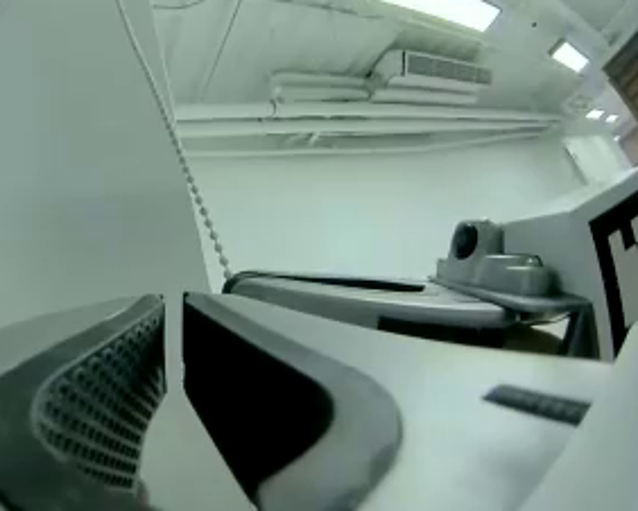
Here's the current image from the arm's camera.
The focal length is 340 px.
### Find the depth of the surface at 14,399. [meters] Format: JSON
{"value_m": 0.049}

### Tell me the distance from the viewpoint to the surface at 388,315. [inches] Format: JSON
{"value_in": 5.3}

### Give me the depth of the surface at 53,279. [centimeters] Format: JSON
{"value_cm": 22.9}

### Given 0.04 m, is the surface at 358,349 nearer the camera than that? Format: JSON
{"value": false}

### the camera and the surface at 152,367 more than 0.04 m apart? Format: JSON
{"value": true}

